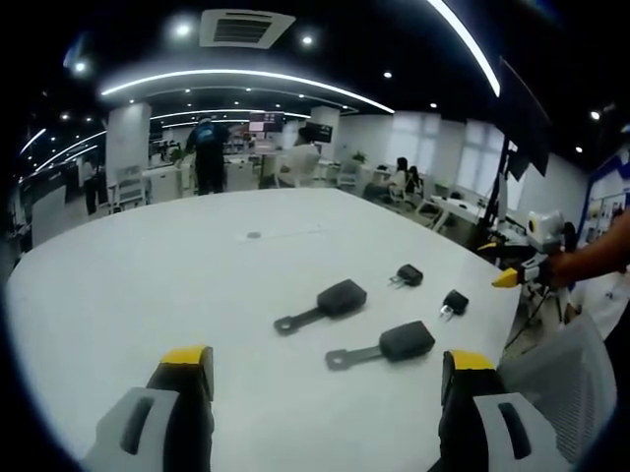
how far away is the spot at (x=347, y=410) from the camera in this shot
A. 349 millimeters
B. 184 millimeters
B
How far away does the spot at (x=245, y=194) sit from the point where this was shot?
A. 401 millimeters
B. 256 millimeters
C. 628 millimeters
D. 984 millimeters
D
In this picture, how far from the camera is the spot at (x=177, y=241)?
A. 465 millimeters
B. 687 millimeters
A
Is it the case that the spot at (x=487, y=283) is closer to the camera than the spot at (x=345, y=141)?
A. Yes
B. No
A
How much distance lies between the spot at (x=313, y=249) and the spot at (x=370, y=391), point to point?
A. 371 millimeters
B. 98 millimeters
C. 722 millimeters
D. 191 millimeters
A
